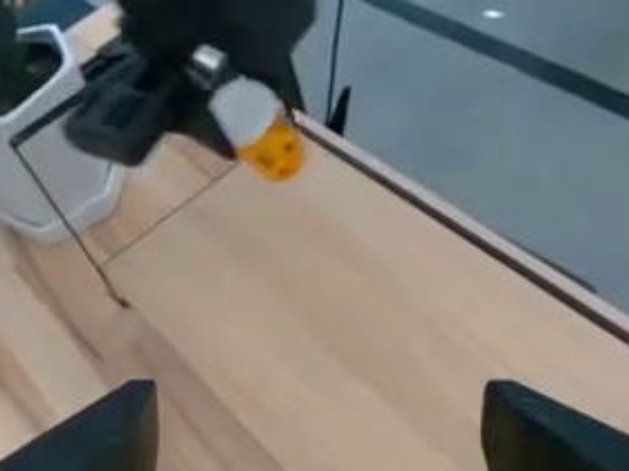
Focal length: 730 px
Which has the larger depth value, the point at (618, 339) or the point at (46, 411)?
The point at (46, 411).
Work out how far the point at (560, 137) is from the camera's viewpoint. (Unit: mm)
1783 millimeters.
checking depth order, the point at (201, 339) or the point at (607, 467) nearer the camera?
The point at (607, 467).
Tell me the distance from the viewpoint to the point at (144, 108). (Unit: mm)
368 millimeters.
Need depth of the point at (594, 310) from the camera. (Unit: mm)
482 millimeters.
